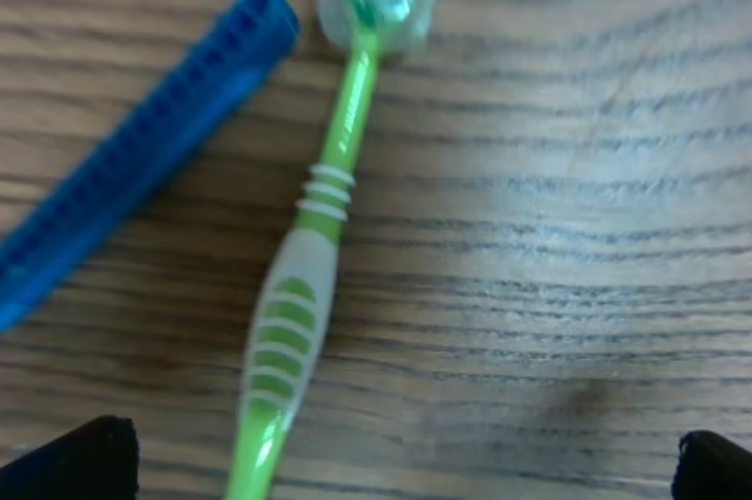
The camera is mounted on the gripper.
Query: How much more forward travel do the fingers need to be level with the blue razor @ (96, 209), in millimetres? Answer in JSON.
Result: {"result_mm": 34}
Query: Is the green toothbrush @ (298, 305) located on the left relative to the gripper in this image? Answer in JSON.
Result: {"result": true}
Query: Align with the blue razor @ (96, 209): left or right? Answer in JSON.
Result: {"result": "left"}
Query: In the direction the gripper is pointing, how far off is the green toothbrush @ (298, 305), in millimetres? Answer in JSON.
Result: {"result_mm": 22}
